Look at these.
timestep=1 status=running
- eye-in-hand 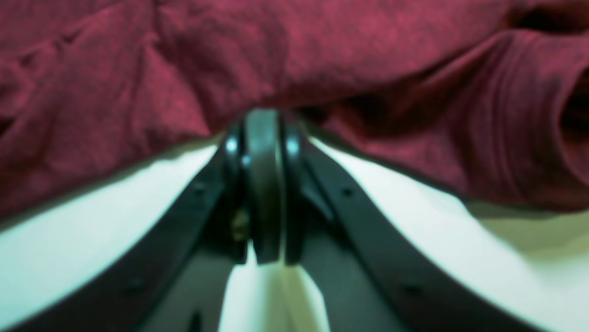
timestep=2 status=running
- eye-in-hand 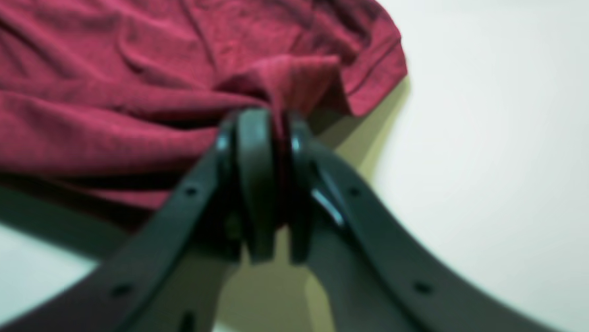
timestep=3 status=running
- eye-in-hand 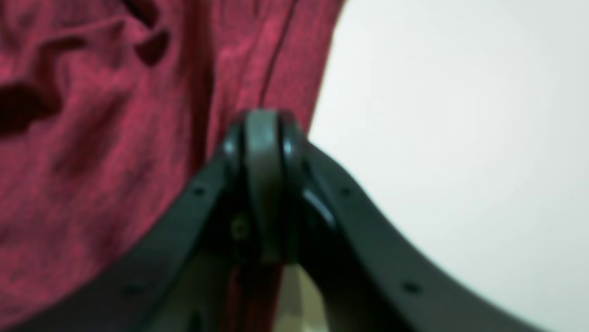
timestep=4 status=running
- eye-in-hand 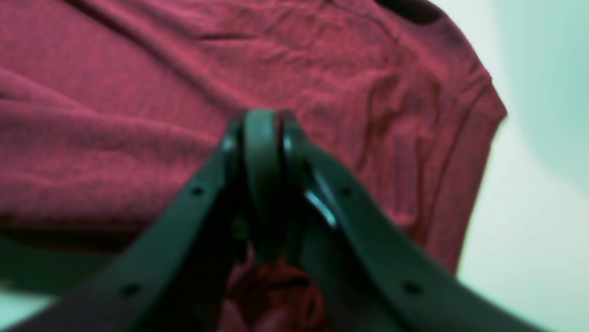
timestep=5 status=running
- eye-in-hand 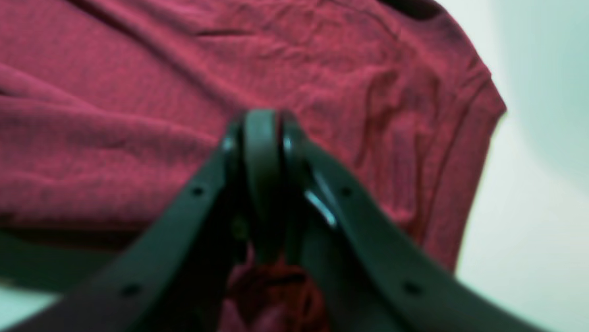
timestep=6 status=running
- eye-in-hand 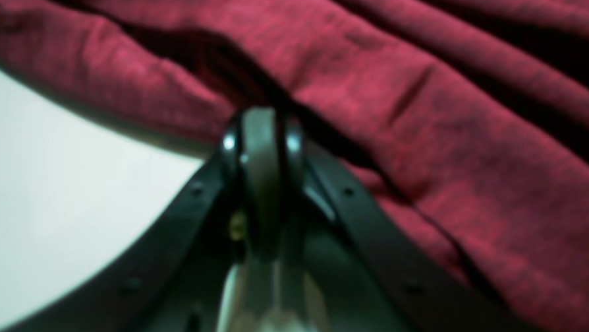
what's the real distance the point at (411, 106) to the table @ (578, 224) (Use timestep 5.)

9.7 cm

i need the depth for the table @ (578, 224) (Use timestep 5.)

17.9 cm

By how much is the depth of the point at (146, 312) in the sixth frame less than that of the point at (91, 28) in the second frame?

14.3 cm

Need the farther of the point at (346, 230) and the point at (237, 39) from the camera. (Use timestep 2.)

The point at (237, 39)

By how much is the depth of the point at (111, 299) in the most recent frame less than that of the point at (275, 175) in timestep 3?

3.7 cm

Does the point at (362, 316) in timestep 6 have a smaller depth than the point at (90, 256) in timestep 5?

Yes

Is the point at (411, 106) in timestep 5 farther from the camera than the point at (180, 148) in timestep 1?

Yes

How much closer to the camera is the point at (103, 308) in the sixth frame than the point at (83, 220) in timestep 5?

9.7 cm

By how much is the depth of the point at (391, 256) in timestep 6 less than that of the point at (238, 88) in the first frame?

8.8 cm

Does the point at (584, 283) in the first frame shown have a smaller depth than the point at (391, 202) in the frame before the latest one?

Yes

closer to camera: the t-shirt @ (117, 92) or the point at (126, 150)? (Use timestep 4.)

The point at (126, 150)

